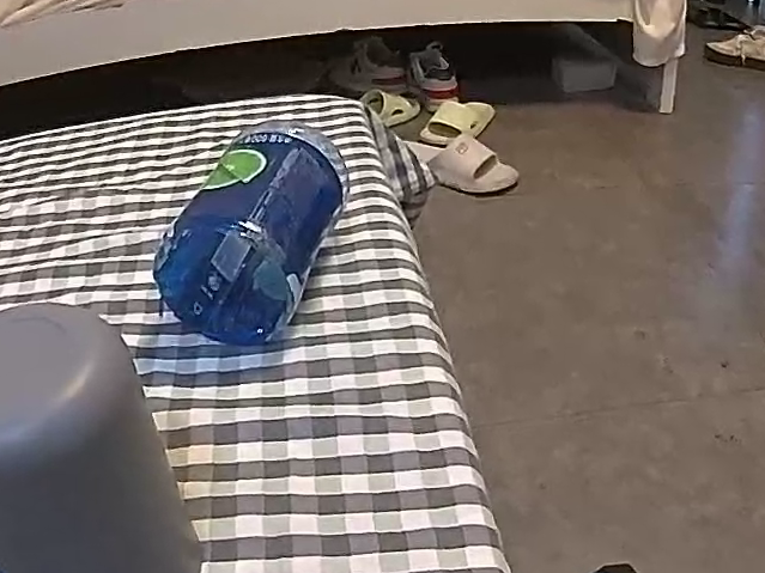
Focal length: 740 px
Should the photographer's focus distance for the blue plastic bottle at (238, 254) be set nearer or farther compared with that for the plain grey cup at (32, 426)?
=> Farther
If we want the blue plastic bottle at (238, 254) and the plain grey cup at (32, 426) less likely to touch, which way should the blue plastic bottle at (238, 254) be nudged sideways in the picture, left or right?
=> Right
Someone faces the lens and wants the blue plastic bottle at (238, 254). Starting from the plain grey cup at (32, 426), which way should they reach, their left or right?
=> Left
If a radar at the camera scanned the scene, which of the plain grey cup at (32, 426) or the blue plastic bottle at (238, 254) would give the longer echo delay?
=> The blue plastic bottle
